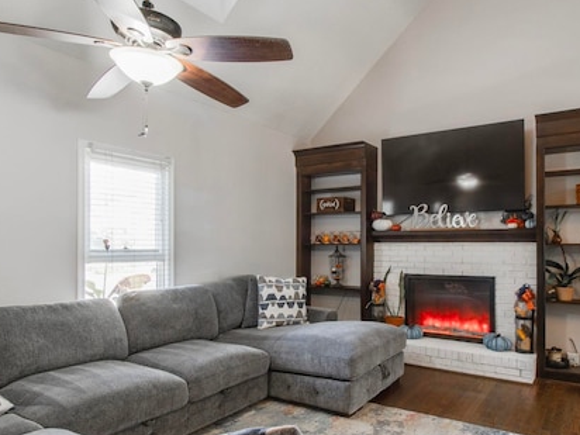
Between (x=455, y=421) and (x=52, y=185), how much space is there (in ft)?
10.5

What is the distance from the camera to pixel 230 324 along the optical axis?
375 cm

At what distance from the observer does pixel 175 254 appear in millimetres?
3883

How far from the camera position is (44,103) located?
3.12 metres

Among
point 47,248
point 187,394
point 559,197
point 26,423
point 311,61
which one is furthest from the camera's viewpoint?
point 311,61

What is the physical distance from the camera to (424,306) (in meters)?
4.45

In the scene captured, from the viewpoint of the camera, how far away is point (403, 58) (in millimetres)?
4769

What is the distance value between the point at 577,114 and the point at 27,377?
432 centimetres

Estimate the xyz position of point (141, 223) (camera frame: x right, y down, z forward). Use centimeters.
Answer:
(-119, 6, 366)

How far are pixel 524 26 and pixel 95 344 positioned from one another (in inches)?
178

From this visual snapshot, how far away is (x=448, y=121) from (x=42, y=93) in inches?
140

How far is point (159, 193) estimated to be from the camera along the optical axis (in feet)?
12.6

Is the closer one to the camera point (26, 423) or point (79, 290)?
point (26, 423)

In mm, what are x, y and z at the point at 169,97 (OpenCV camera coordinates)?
(-1017, -1023, 3930)

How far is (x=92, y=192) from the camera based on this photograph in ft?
11.0

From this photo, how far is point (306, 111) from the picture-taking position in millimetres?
5055

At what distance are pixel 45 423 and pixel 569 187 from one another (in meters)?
4.19

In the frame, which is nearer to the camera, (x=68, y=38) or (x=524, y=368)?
(x=68, y=38)

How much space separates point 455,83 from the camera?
441 cm

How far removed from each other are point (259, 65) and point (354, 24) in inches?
41.0

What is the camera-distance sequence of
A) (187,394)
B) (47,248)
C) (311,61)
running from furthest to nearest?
(311,61) > (47,248) > (187,394)

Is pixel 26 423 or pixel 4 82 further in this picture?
pixel 4 82

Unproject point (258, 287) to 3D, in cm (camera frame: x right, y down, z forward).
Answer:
(-27, 65, 391)
